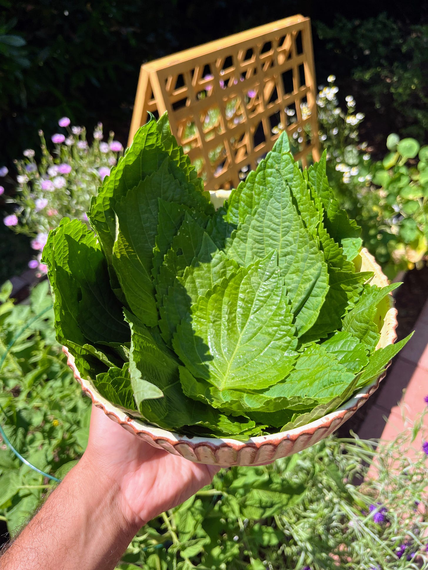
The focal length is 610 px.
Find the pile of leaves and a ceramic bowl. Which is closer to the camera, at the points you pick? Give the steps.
Pile of leaves: at (217, 295), depth ≈ 50.9 cm
Ceramic bowl: at (263, 442), depth ≈ 41.6 cm
Depths: 41.6 < 50.9
Answer: ceramic bowl
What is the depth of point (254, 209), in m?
0.522
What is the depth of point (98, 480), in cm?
57.5
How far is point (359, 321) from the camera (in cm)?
47.7
